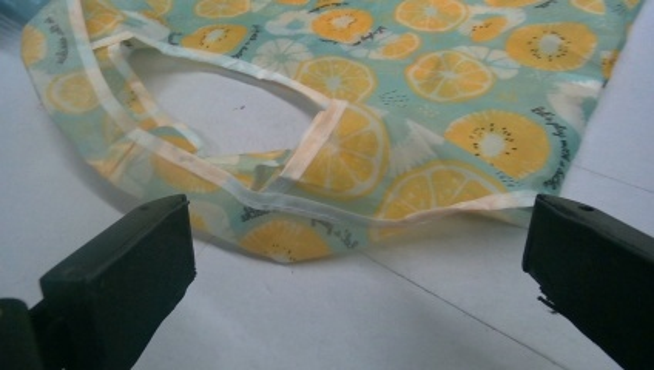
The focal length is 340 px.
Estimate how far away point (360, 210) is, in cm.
14.3
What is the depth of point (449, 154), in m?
0.147
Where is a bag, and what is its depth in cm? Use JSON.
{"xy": [452, 85], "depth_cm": 19.9}
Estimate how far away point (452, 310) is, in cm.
13.2
